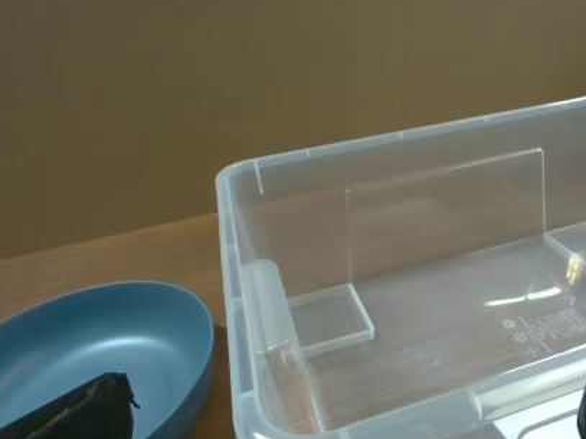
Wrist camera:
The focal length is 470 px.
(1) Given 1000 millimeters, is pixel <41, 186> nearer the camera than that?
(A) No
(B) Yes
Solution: (B)
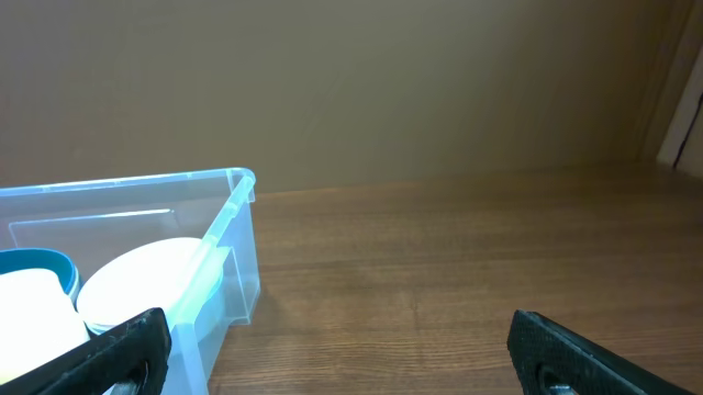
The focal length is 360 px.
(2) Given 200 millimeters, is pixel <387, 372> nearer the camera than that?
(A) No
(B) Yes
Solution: (A)
